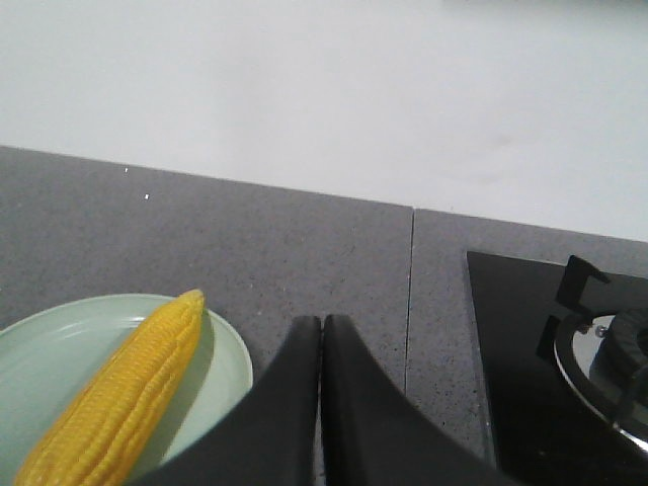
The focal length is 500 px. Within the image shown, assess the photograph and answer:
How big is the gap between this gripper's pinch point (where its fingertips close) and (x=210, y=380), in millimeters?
266

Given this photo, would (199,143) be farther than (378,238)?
Yes

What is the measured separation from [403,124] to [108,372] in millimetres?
450

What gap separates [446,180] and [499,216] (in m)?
0.084

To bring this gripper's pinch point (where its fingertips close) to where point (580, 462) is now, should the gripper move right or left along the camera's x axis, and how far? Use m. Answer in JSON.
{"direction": "right", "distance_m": 0.167}

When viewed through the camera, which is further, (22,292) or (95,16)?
(95,16)

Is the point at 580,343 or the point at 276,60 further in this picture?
the point at 276,60

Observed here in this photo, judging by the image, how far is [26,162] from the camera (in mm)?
702

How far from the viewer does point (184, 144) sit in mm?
686

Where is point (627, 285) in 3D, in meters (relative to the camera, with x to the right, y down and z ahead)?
(0.318, 0.059, 0.531)

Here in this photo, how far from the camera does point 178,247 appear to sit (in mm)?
532

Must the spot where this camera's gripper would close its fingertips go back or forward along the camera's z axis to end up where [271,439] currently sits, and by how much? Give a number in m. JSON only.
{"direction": "back", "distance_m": 0.052}

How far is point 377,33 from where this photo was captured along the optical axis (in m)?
0.579

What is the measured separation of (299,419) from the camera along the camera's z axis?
0.074m

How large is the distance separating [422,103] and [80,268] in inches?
16.51

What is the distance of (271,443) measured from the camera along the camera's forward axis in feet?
0.220

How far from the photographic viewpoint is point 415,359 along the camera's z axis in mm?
404

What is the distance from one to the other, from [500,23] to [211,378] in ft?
1.541

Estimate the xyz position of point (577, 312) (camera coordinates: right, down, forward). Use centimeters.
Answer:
(23.2, 7.7, 46.2)

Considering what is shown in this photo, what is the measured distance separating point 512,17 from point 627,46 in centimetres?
12.4

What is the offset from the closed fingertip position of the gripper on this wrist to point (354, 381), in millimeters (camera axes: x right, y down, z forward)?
(5, -4, -34)

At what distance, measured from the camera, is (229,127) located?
66.4 cm

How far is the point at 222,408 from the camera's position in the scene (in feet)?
1.108

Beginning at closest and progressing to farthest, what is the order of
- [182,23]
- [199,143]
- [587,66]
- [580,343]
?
[580,343]
[587,66]
[182,23]
[199,143]

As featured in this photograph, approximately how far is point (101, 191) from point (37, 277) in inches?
7.49

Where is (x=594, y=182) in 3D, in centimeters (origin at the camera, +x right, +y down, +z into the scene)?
(33.2, -5.6, 61.9)

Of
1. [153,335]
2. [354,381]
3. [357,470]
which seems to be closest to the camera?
[357,470]
